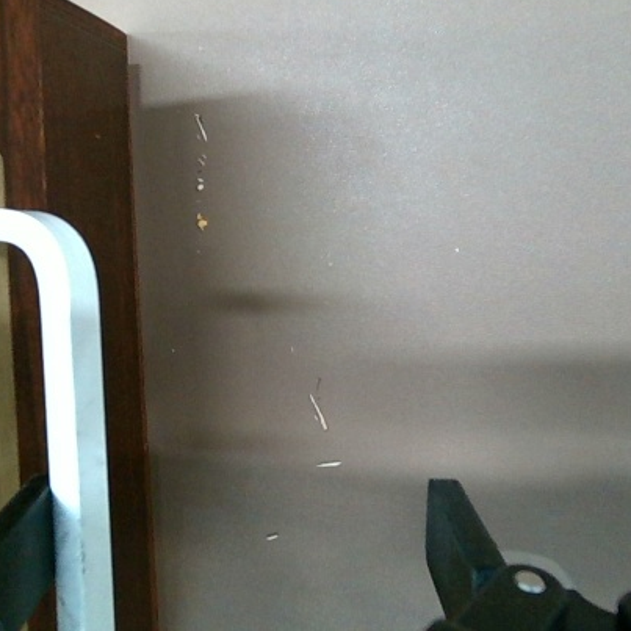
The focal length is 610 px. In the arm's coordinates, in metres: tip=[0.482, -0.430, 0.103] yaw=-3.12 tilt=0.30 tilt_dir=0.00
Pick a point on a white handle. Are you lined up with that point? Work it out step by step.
White handle: pixel (55, 248)
Going straight down, the gripper lands at: (339, 379)
Gap right in the image ≈ -0.030 m
Gap up in the image ≈ 0.069 m
Image right, in the arm's axes = (cos(yaw), sin(yaw)) = (cos(-3.12), sin(-3.12)) = (-1.000, -0.022)
Image up, in the arm's axes = (-sin(yaw), cos(yaw)) = (0.022, -1.000)
Move = gap right × image right + gap up × image up = -0.030 × (-1.000, -0.022) + 0.069 × (0.022, -1.000) = (0.032, -0.068) m
New position = tip + move = (0.482, -0.430) + (0.032, -0.068) = (0.514, -0.498) m
Distance to move = √(0.032² + (-0.068)²) = 0.075 m
Lined up (within 0.02 m)? 0.075 ≥ 0.02, so no
